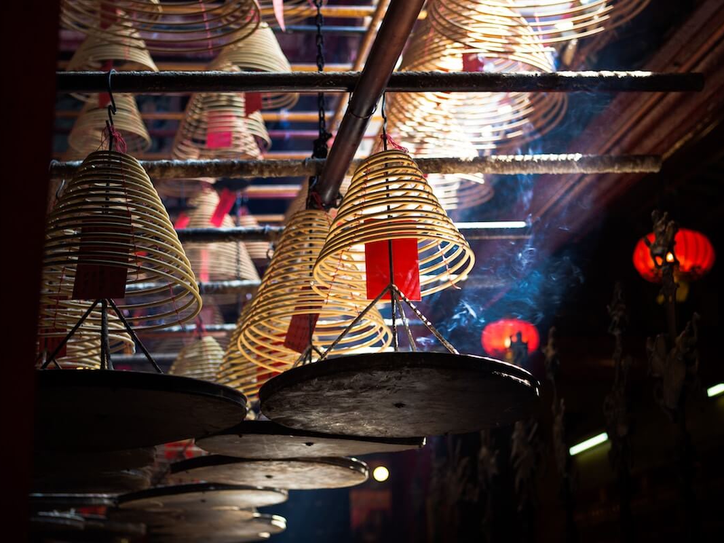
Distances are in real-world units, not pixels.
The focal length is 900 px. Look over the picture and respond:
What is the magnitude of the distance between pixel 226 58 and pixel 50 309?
230 cm

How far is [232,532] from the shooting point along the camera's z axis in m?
7.37

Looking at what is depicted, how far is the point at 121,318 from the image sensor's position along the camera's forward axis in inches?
116

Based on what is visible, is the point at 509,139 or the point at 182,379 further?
the point at 509,139

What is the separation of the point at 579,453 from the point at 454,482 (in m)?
1.08

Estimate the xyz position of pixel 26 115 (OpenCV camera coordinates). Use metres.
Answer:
(-0.47, -0.22, 1.25)

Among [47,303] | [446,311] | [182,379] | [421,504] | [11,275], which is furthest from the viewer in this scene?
[421,504]

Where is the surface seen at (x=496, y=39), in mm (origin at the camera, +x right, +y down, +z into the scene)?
(557, -964, 3731)

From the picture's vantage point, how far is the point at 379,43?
2.92 m

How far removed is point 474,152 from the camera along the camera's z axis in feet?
16.1

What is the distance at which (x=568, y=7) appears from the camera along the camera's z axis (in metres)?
4.73

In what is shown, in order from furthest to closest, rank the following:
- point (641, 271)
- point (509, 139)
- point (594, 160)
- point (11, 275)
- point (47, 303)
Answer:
point (509, 139)
point (641, 271)
point (594, 160)
point (47, 303)
point (11, 275)

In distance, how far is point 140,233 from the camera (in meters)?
3.25

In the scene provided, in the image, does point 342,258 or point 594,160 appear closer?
point 342,258

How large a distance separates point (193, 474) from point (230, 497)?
4.05ft

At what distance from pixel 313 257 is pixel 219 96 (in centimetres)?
271

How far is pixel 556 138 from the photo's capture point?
5.56 meters

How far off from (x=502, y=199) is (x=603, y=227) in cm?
121

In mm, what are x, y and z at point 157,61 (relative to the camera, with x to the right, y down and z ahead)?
(-1753, -1797, 7705)

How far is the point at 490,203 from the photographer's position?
6.87 m

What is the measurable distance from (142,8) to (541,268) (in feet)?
11.0

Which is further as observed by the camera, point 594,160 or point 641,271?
point 641,271

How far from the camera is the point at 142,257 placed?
9.18ft
